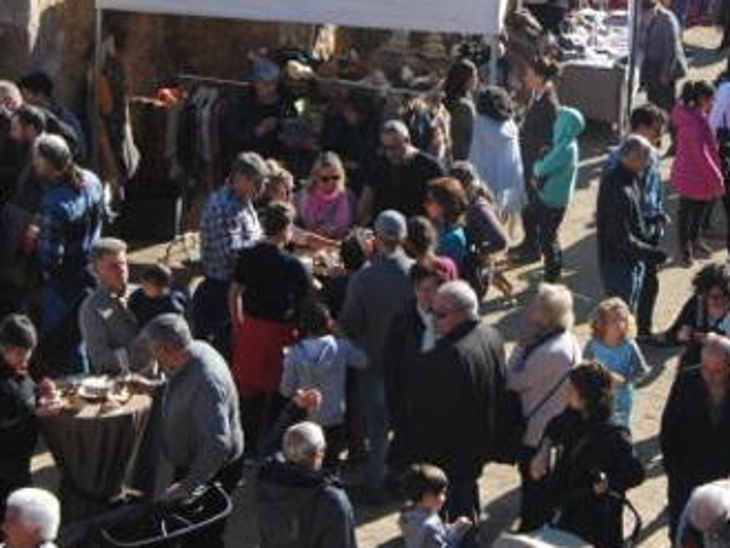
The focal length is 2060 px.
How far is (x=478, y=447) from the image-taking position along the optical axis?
800cm

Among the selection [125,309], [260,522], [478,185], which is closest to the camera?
[260,522]

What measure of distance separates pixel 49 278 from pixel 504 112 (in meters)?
3.00

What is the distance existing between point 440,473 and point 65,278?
283cm

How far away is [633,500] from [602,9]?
24.1ft

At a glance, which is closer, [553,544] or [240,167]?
[553,544]

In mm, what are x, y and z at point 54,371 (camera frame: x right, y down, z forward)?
(-1446, 454, 9729)

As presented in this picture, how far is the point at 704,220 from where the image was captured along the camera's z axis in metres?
12.5

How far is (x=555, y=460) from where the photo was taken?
7.43m

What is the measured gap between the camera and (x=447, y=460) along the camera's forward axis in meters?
8.00

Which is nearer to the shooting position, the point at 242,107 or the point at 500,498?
the point at 500,498

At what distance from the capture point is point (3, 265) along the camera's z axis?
9.78 meters

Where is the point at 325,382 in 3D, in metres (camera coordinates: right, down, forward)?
(-0.16, 0.45, 8.56)

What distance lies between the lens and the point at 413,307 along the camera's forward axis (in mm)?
8625

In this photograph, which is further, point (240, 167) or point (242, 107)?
point (242, 107)

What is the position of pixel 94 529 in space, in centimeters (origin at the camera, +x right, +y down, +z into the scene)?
(-99, 94, 767)

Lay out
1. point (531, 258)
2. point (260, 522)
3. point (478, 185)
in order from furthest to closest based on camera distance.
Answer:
point (531, 258) → point (478, 185) → point (260, 522)

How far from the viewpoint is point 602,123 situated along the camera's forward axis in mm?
14829

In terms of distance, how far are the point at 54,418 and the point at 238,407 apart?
844mm

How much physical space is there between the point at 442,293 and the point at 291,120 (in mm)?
4053

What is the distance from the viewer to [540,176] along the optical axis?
455 inches

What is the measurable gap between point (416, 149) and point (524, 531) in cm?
369

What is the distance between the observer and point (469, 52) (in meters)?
14.1
